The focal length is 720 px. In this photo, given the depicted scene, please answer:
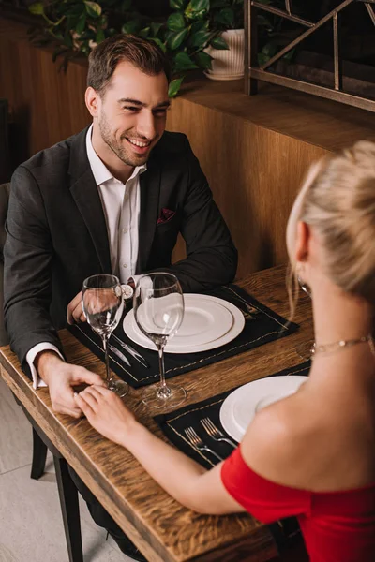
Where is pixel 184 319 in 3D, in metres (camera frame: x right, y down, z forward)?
(-0.01, 0.09, 1.67)

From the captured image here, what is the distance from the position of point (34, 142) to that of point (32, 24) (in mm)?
733

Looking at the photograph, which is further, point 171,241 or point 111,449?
point 171,241

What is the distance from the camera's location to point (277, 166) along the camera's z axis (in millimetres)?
2395

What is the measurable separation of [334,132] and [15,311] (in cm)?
119

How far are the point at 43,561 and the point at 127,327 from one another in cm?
89

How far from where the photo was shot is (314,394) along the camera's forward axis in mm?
1008

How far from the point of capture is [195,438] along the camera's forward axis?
1.29m

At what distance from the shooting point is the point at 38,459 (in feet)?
7.79

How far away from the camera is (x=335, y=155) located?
3.48ft

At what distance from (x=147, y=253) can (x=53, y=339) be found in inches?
26.8

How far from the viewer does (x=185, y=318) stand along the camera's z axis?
1673 millimetres

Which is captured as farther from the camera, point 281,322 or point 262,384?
point 281,322

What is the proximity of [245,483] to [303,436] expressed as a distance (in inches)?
4.8

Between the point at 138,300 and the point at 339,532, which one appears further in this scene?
the point at 138,300

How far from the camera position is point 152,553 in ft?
3.76

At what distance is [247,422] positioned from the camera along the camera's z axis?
1.31 metres

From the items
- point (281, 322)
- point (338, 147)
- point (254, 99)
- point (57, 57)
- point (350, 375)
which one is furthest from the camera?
point (57, 57)

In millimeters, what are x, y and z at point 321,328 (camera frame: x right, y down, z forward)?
(196, 70, 1062)

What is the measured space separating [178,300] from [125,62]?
0.90 meters

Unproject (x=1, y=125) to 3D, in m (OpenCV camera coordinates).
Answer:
(-0.98, -0.81, 3.79)

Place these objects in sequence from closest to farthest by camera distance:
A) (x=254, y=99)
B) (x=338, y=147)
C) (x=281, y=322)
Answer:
(x=281, y=322), (x=338, y=147), (x=254, y=99)

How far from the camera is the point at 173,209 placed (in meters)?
2.25
